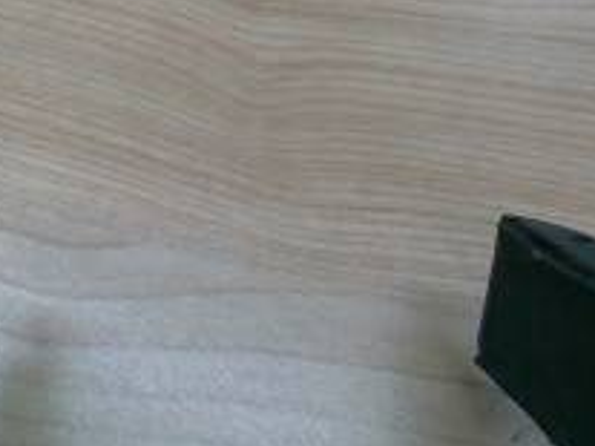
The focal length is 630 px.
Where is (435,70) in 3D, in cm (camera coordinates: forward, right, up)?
(14.1, 2.9, 3.3)

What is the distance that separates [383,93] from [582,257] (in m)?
0.065

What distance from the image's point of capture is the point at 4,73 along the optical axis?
0.417 ft

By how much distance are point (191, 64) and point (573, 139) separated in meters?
0.079

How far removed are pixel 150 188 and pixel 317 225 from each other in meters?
0.033

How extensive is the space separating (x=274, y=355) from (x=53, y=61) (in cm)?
7.9

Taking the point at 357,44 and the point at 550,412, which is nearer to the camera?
the point at 550,412

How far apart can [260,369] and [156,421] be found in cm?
1.9

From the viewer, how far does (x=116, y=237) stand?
11.5cm

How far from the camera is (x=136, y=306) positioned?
0.110 metres

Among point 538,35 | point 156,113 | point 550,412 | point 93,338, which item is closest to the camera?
point 550,412

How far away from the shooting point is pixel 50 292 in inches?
4.26

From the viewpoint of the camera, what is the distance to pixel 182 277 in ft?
0.371

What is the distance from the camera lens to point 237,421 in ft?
0.341

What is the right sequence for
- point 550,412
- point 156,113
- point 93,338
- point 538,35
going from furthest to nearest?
point 538,35 > point 156,113 > point 93,338 > point 550,412

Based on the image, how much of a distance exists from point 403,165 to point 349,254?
23mm

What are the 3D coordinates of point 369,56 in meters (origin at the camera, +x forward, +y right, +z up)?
(0.140, 0.015, 0.036)

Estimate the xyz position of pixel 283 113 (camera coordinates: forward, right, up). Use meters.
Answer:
(0.131, -0.003, 0.023)

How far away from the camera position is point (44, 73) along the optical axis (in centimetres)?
12.8

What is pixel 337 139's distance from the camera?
13.0 centimetres

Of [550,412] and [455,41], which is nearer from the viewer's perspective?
[550,412]

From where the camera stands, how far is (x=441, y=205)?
0.126m
